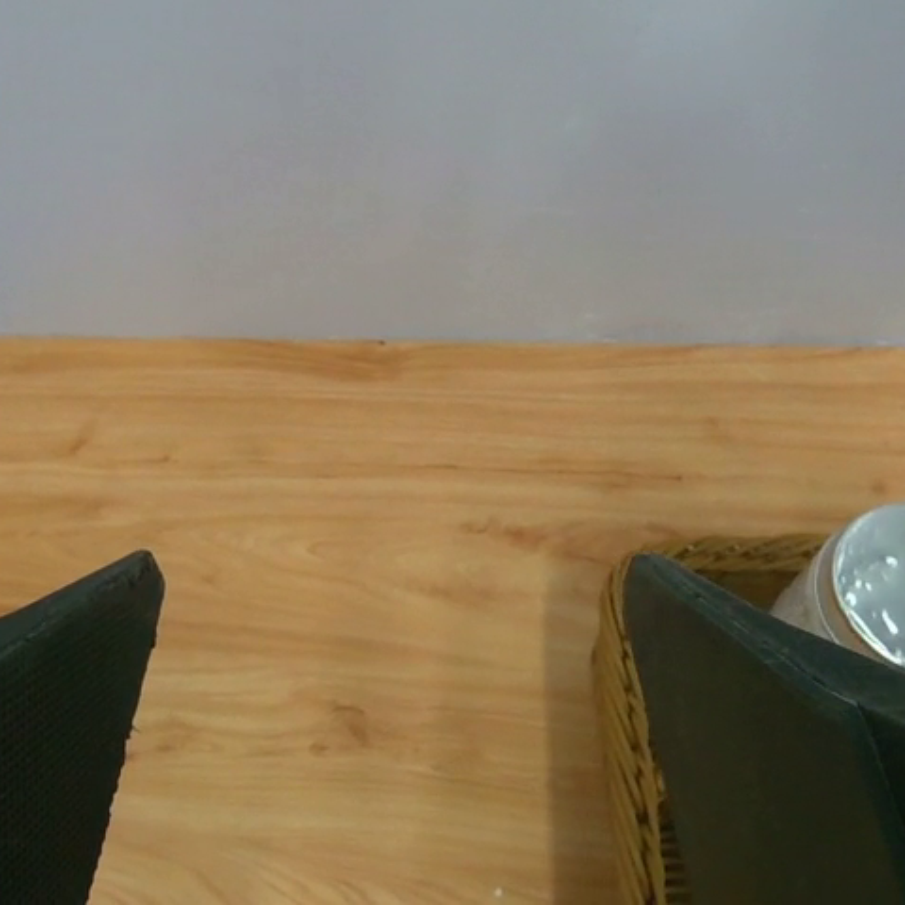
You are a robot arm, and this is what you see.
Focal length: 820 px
the wicker tray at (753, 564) forward distance from tips along the gripper's pointing direction: 11.5 centimetres.
end effector lateral offset to the wicker tray: 15.7 centimetres to the right.
